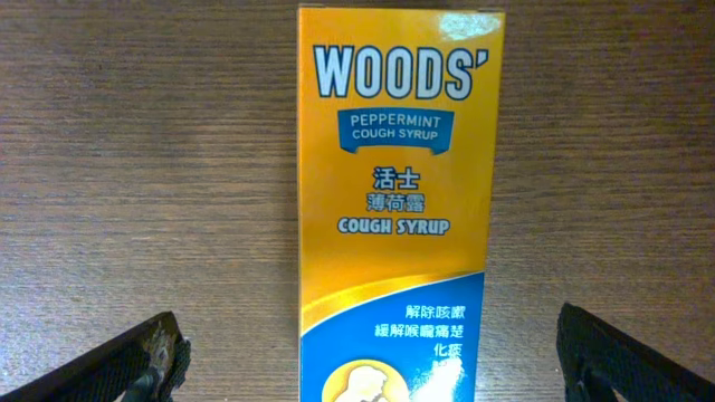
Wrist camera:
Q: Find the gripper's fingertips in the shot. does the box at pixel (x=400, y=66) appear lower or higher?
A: higher
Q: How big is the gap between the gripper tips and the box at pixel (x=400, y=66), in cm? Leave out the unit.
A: 7.2
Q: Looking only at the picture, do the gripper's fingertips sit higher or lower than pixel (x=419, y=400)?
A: higher
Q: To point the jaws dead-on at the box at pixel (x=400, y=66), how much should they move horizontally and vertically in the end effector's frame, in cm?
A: right 1.2, then up 6.3
